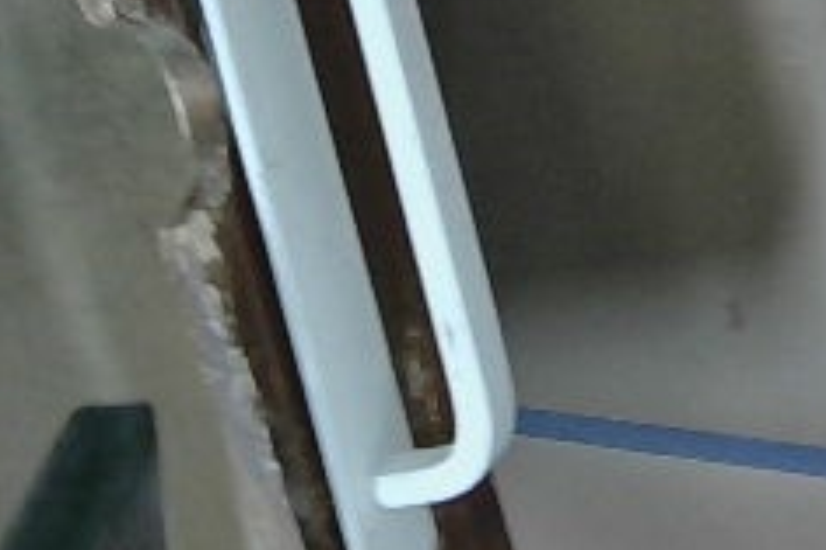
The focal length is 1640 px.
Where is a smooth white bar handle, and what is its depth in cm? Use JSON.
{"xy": [383, 478], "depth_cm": 32.1}
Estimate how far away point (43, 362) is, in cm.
38.1
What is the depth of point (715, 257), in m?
0.468
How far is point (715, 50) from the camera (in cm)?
45.0
